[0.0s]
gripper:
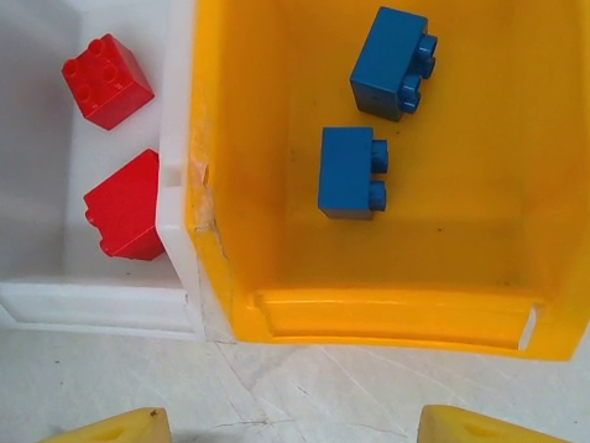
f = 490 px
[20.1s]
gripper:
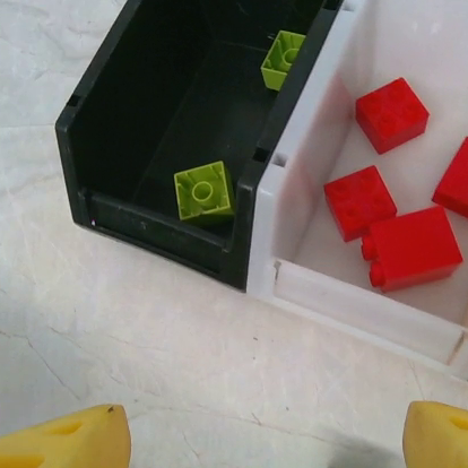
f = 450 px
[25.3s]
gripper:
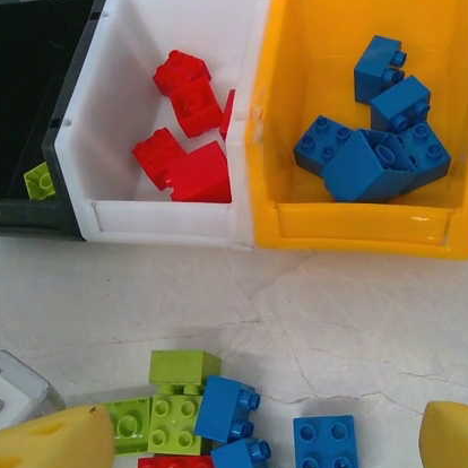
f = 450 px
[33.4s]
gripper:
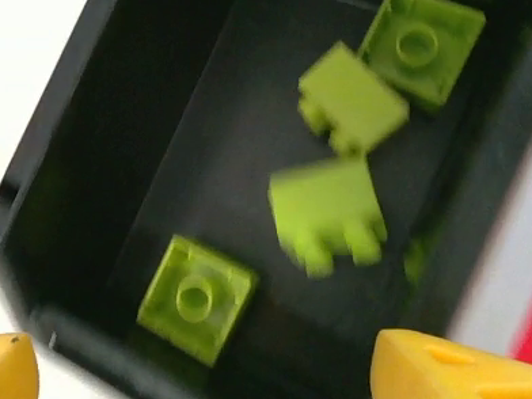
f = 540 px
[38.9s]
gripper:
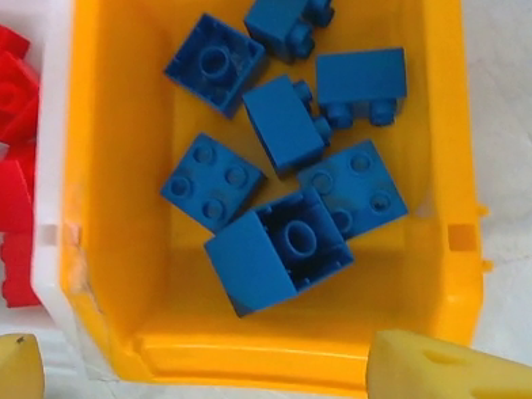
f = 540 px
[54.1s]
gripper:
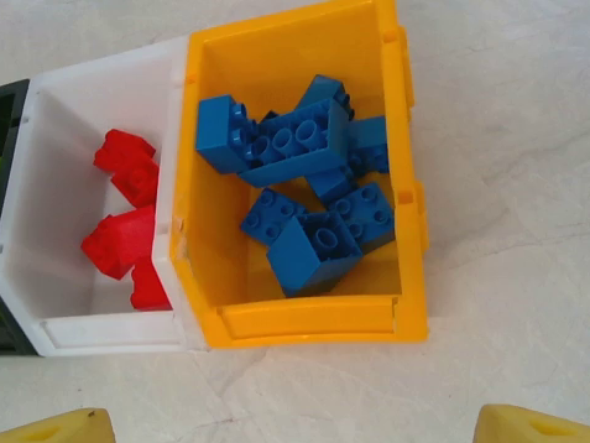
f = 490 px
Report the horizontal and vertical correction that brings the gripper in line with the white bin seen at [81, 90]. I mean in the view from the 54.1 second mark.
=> The offset is 13.9 cm to the left and 2.5 cm up.
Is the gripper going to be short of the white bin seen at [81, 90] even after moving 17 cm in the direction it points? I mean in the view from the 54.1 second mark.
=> yes
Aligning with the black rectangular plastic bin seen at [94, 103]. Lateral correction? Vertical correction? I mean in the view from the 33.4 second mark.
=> The offset is 3.2 cm to the left and 1.6 cm up.
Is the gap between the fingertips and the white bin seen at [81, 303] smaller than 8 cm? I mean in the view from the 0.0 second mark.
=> no
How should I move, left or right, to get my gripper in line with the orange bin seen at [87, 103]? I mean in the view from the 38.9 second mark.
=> Pretty sure it's left.
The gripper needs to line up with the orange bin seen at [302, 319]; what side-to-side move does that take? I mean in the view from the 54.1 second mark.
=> Should be 0.7 cm to the right.
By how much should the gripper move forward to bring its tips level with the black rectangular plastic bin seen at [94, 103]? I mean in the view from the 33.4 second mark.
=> Approximately 8.5 cm.
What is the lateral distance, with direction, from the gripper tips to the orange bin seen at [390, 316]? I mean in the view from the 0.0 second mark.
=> That's 3.4 cm to the right.
